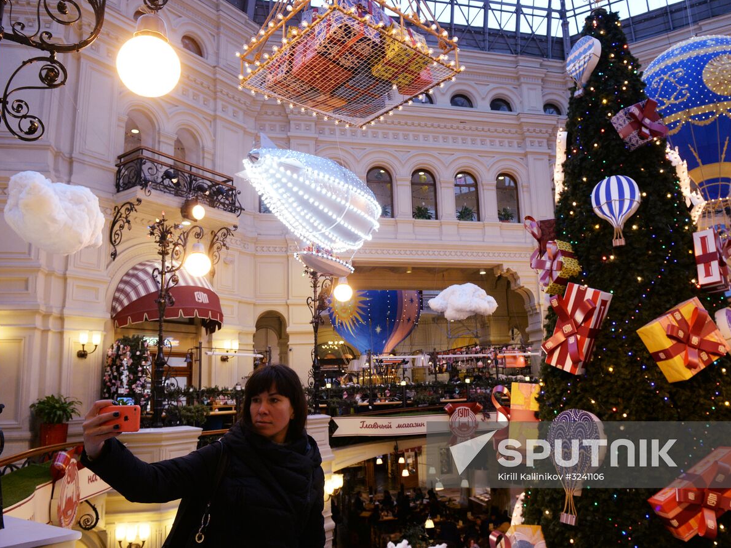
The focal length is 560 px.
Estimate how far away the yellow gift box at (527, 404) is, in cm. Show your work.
Edge pixels: (525, 382), (525, 421)
Real span: about 35.9 cm
Apparent span = 421 - 382 = 39 px
Distance from the camera = focal length * real span / apparent span = 560 * 35.9 / 39 = 515.5 cm
